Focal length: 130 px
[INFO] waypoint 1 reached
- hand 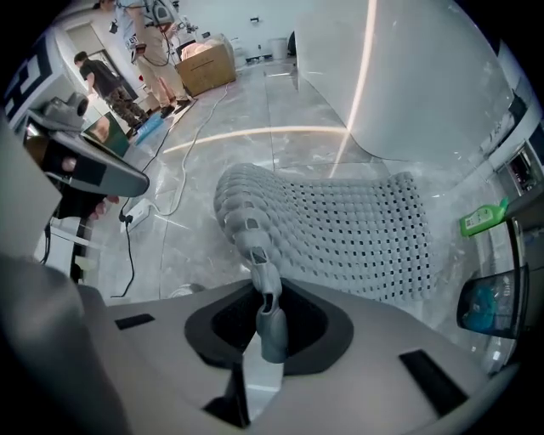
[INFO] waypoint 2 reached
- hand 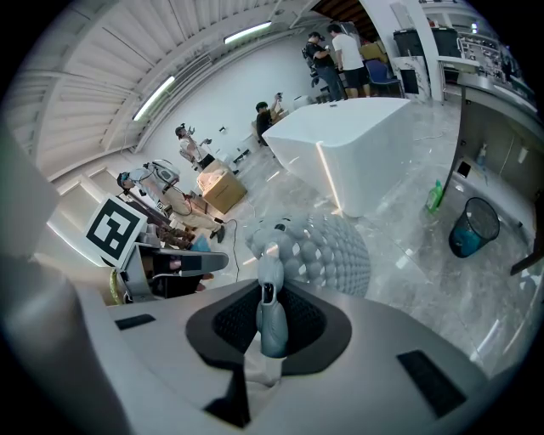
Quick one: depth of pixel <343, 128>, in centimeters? roughly 54.4 cm
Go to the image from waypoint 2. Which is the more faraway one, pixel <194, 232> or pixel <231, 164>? pixel <231, 164>
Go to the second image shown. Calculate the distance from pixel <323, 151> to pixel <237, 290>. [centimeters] roughly 71.4 cm
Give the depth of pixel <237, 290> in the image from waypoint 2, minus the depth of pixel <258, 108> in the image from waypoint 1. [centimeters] -51.3 cm
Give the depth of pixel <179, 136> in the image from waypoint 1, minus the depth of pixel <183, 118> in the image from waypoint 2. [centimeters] -213.2 cm
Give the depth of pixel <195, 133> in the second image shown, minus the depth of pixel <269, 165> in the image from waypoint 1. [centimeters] 274.0 cm
